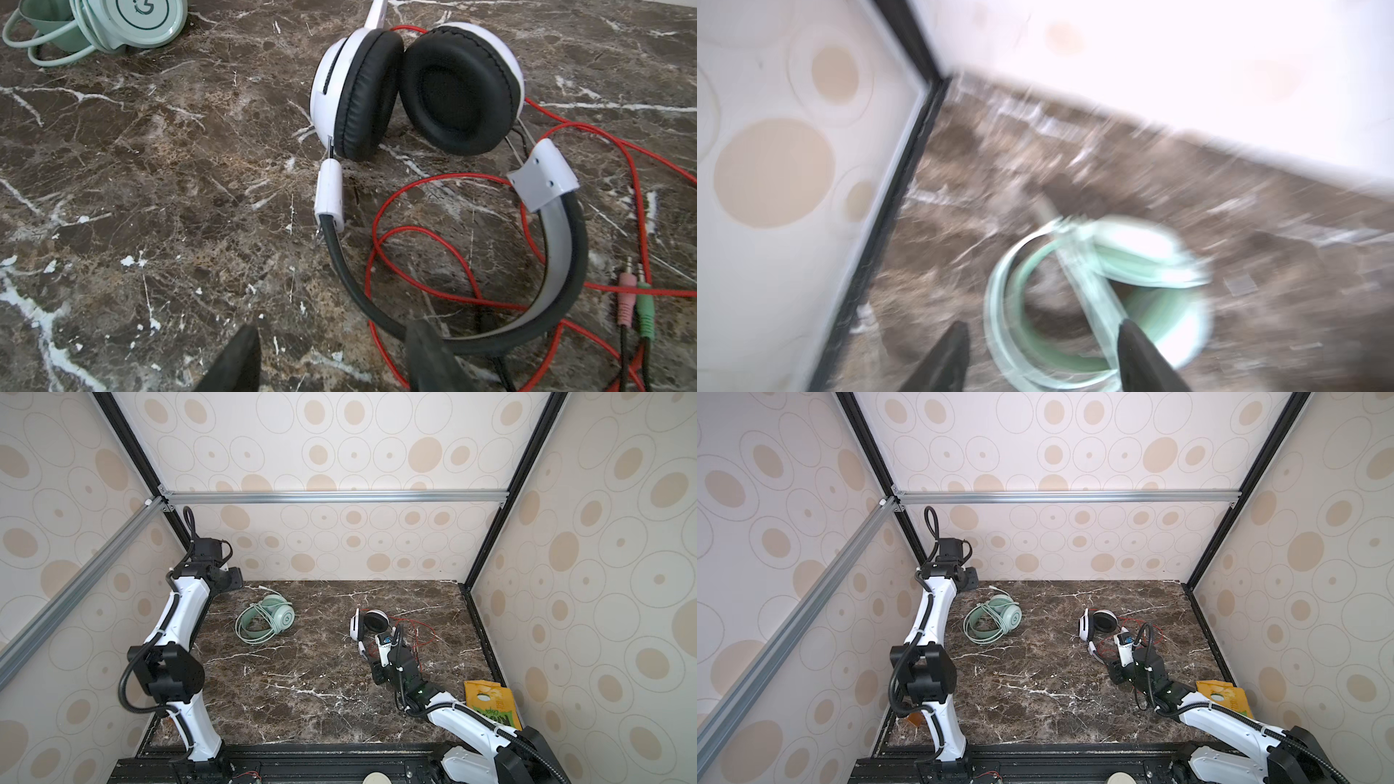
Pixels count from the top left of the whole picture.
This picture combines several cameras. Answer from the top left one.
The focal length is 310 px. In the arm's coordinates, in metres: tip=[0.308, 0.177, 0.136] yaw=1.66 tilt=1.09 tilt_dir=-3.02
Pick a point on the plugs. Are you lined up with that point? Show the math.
Plugs: pixel (647, 314)
Going straight down, the gripper lands at: (345, 367)
Error right in the image ≈ 0.194 m
Error up in the image ≈ 0.023 m
Image right, in the arm's axes = (cos(yaw), sin(yaw)) = (cos(1.66), sin(1.66)) = (-0.089, 0.996)
Image up, in the arm's axes = (-sin(yaw), cos(yaw)) = (-0.996, -0.089)
Move = error right · image right + error up · image up = 0.194 · (-0.089, 0.996) + 0.023 · (-0.996, -0.089) = (-0.040, 0.191) m
Target = tip + move = (0.308, 0.177) + (-0.040, 0.191) = (0.268, 0.368) m
Distance to move = √((-0.040)² + 0.191²) = 0.195 m
Lined up (within 0.02 m)? 0.195 ≥ 0.02, so no
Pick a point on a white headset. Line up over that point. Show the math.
White headset: pixel (455, 91)
Going straight down, the gripper lands at: (345, 367)
Error right in the image ≈ 0.089 m
Error up in the image ≈ 0.157 m
Image right, in the arm's axes = (cos(yaw), sin(yaw)) = (cos(1.66), sin(1.66)) = (-0.089, 0.996)
Image up, in the arm's axes = (-sin(yaw), cos(yaw)) = (-0.996, -0.089)
Move = error right · image right + error up · image up = 0.089 · (-0.089, 0.996) + 0.157 · (-0.996, -0.089) = (-0.164, 0.075) m
Target = tip + move = (0.308, 0.177) + (-0.164, 0.075) = (0.144, 0.252) m
Distance to move = √((-0.164)² + 0.075²) = 0.180 m
Lined up already (within 0.02 m)? 0.180 ≥ 0.02, so no
